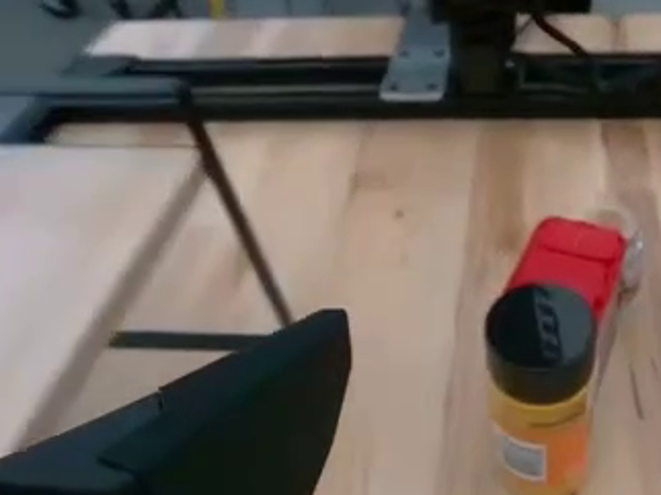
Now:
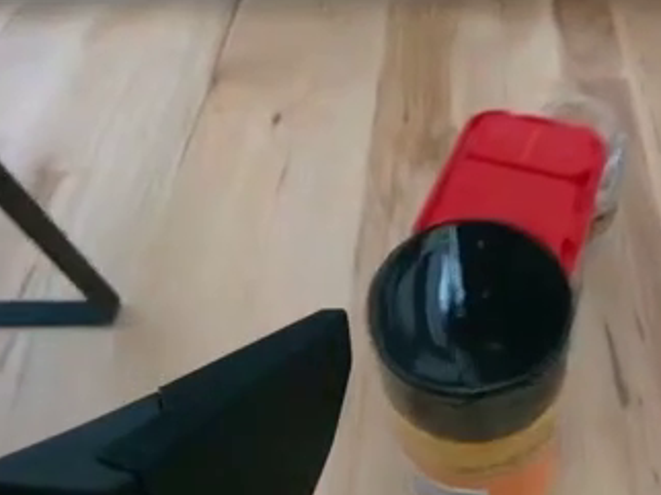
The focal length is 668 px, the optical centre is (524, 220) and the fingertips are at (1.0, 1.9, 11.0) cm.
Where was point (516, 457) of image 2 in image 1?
[566, 420]
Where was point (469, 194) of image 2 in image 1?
[538, 268]
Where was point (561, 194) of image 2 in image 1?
[596, 271]
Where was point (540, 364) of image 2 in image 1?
[583, 356]
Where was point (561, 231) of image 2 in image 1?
[595, 293]
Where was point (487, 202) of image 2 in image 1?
[550, 274]
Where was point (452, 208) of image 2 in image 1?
[528, 277]
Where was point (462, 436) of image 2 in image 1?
[534, 400]
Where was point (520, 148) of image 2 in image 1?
[571, 242]
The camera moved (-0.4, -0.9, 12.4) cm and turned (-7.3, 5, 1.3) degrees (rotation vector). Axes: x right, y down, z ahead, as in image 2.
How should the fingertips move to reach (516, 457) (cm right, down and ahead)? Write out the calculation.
Match in image 1: (566, 420)
Lens distortion: small
With the camera's turn undone = (566, 420) rotated by (7.3, -5, -1.3) degrees = (511, 330)
Disparity in y = 330 - 457 = -127 px
Pixels from centre = 330 - 220 = 110 px
Depth = (focal length × move down - pixels from centre × move ahead) / disparity = (668 × (-0.9) - 110 × 12.4) / (-127) = (-601.2 - 1364) / (-127) = -1965.2 / (-127) = 15.5 cm
Right of the camera = (x - centre x) × depth / focal length = (516 - 524) × 15.5 / 668 = -0.2 cm
Down from the camera = (y - centre y) × depth / focal length = (457 - 220) × 15.5 / 668 = 5.5 cm
From the fingertips = (right, down, depth) - fingertips = (-0.2, 5.5, 15.5) - (1.0, 1.9, 11.0) = (-1.2, 3.6, 4.5) cm
Between the fingers? no
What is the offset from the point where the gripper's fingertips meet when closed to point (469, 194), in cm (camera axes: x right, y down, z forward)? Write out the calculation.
Match in image 1: (538, 268)
Lens distortion: small, but there's too little parallax to triangulate reliably
Estimated depth ≈ 19.9 cm
Right of the camera = (x - centre x) × depth / focal length = (469 - 524) × 19.9 / 668 = -1.6 cm
Down from the camera = (y - centre y) × depth / focal length = (194 - 220) × 19.9 / 668 = -0.8 cm
From the fingertips = (right, down, depth) - fingertips = (-1.6, -0.8, 19.9) - (1.0, 1.9, 11.0) = (-2.6, -2.7, 8.9) cm
Between the fingers? no
